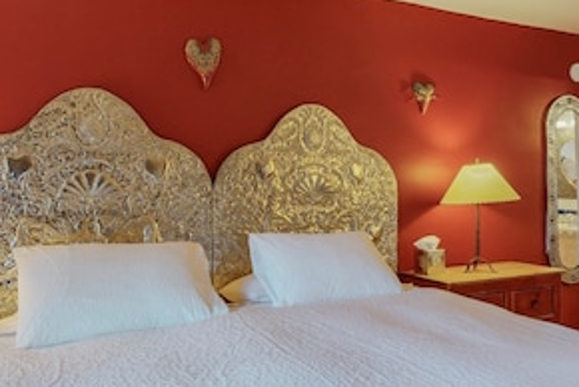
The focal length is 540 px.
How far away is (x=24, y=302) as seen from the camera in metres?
1.88

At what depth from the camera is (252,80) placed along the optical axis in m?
2.91

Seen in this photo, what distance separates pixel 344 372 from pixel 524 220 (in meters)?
2.78

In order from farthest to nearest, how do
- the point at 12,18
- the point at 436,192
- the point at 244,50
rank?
the point at 436,192 → the point at 244,50 → the point at 12,18

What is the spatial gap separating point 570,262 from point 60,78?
11.6ft

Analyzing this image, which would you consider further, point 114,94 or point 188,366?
point 114,94

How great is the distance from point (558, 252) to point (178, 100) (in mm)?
2869

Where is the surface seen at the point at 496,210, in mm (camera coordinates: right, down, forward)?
(1402, 116, 3676)

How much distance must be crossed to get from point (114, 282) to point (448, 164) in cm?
231

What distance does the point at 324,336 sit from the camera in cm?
184

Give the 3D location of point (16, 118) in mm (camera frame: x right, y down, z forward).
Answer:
(-1202, -329, 2399)

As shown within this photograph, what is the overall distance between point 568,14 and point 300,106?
77.5 inches

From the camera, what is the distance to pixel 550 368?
57.2 inches

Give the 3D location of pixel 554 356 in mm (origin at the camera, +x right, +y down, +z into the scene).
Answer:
(764, 470, 1561)

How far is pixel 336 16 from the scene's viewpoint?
3.14m

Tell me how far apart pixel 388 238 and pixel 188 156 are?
128 centimetres

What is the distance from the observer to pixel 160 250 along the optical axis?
2215 millimetres

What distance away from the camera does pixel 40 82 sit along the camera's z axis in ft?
8.02

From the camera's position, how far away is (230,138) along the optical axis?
2852mm

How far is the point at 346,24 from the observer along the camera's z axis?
125 inches

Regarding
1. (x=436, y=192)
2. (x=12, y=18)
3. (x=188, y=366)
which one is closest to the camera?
(x=188, y=366)

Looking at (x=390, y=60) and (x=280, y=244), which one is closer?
(x=280, y=244)

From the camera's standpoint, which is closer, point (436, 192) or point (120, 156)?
point (120, 156)
